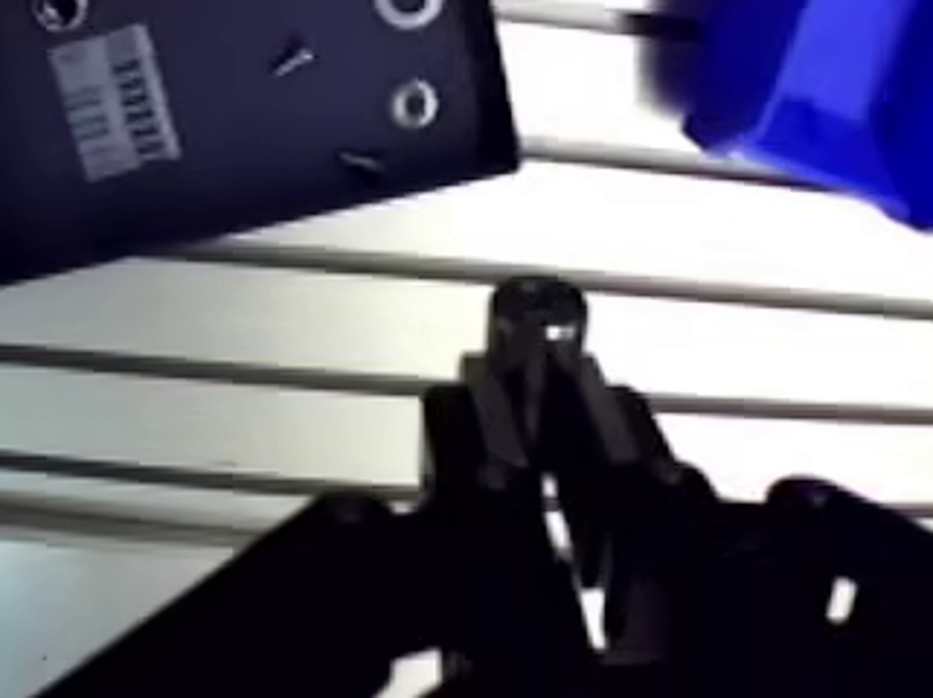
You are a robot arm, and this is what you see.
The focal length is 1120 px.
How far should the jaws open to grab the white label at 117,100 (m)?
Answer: 0.038 m
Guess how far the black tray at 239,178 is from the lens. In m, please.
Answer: 0.399 m
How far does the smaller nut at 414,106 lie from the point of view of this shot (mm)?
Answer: 389 mm
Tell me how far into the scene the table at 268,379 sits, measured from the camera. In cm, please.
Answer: 44.1 cm
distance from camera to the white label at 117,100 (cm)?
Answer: 38.8 cm
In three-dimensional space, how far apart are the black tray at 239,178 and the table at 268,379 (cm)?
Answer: 8.6 cm
